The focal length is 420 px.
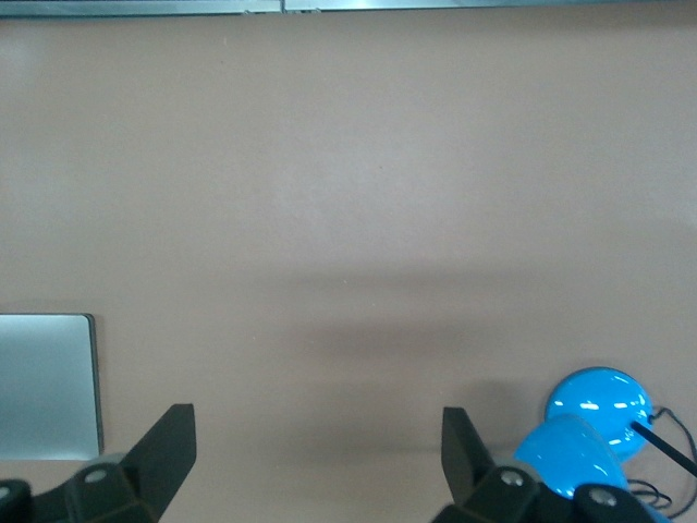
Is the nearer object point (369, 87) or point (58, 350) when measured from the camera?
point (369, 87)

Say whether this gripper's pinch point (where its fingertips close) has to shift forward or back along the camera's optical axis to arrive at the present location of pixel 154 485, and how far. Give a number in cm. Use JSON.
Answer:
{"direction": "back", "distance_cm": 4.6}

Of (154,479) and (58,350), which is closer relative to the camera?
(154,479)

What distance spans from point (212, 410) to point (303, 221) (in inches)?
11.62

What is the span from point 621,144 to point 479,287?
25.7cm

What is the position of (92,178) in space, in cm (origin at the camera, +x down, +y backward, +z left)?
(-11.6, -56.8, 35.2)

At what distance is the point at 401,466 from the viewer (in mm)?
590

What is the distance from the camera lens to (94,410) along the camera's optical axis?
59.0 cm

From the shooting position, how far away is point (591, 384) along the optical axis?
561mm

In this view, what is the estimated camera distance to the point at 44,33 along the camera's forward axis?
1.812ft

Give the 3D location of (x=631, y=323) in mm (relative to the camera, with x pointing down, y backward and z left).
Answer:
(80, -561, -376)

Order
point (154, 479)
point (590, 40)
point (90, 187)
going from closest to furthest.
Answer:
point (154, 479) → point (590, 40) → point (90, 187)

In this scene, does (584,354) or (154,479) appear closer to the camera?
(154,479)

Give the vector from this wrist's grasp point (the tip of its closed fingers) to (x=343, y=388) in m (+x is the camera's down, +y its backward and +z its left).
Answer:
(0.113, -0.419, 0.000)

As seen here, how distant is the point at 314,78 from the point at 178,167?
215 millimetres

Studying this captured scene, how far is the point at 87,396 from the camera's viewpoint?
0.59 meters

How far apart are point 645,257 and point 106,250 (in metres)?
0.73

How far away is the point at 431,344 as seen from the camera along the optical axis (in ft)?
1.88

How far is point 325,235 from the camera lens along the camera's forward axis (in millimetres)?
564

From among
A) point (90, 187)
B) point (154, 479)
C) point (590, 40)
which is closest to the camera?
point (154, 479)

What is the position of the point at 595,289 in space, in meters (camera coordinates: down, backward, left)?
(0.035, -0.558, -0.325)

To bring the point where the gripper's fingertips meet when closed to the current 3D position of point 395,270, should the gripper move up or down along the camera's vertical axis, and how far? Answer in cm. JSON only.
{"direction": "up", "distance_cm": 5.0}

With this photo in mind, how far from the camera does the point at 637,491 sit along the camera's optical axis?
1.907ft

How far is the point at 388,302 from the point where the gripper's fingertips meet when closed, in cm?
41.0

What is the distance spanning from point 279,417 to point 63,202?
16.55 inches

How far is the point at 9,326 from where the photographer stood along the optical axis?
0.58 meters

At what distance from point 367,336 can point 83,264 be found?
0.41 m
